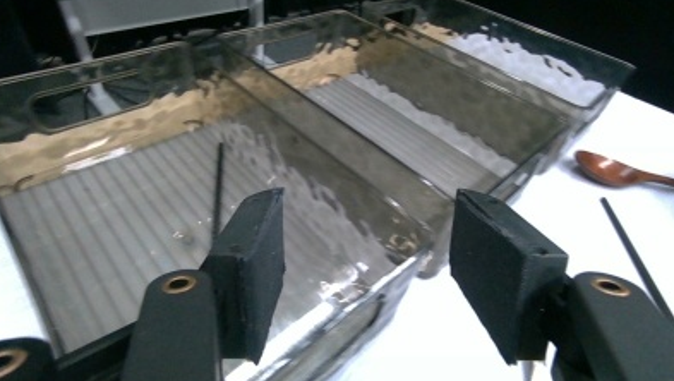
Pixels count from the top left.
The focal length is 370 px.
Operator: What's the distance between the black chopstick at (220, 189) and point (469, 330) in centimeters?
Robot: 20.6 centimeters
